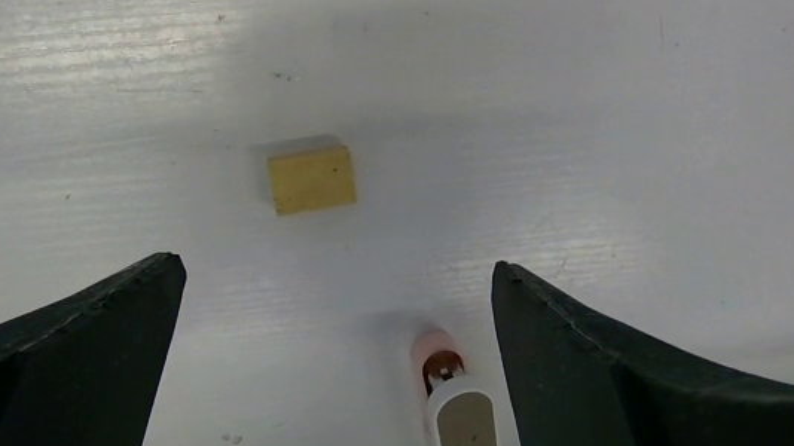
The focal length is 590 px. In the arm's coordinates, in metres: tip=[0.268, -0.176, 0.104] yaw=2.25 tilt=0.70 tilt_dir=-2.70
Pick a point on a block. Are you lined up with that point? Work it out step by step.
Block: pixel (308, 179)
Where the gripper would land, going straight down: (304, 206)
Offset right in the picture ≈ 0.002 m
Offset up in the picture ≈ 0.011 m
Picture right, in the arm's axes = (cos(yaw), sin(yaw)) = (cos(2.25), sin(2.25)) = (-0.628, 0.778)
Picture up, in the arm's axes = (-sin(yaw), cos(yaw)) = (-0.778, -0.628)
Move = offset right * picture right + offset up * picture up = 0.002 * (-0.628, 0.778) + 0.011 * (-0.778, -0.628) = (-0.010, -0.005) m
Target = tip + move = (0.268, -0.176) + (-0.010, -0.005) = (0.258, -0.181) m
Length of the move = sqrt((-0.010)^2 + (-0.005)^2) = 0.011 m
Lined up (within 0.02 m)? 0.011 < 0.02, so yes
